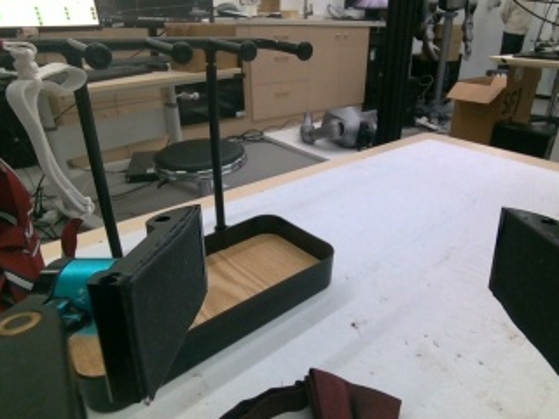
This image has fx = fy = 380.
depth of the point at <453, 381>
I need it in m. Close to 0.230 m.
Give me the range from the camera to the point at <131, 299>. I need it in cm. 6.7 cm or so.
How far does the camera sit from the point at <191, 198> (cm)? The depth is 202.0 cm.
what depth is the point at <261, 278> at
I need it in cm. Around 31.9 cm.
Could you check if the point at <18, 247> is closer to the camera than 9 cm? no
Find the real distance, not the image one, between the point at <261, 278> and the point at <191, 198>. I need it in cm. Roughly 176.1 cm in a straight line.
